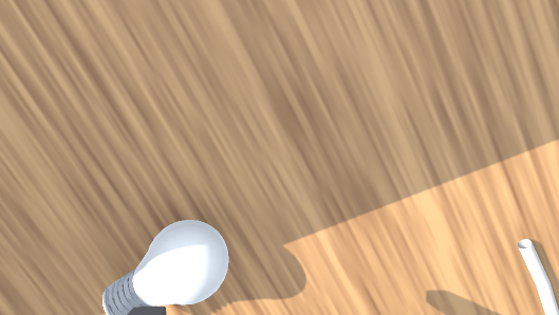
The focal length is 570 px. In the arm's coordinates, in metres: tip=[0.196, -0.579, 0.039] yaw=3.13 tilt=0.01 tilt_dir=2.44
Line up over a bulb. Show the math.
Bulb: pixel (171, 271)
Where the gripper would land: (359, 177)
Gap right in the picture ≈ -0.056 m
Gap up in the picture ≈ -0.017 m
Picture right, in the arm's axes = (cos(yaw), sin(yaw)) = (cos(3.13), sin(3.13)) = (-1.000, 0.012)
Picture up, in the arm's axes = (-sin(yaw), cos(yaw)) = (-0.012, -1.000)
Move = gap right * picture right + gap up * picture up = -0.056 * (-1.000, 0.012) + (-0.017) * (-0.012, -1.000) = (0.056, 0.016) m
Target = tip + move = (0.196, -0.579) + (0.056, 0.016) = (0.252, -0.563) m
Length of the move = sqrt(0.056^2 + 0.016^2) = 0.058 m
Lined up before moving (within 0.02 m)? 0.058 >= 0.02, so no
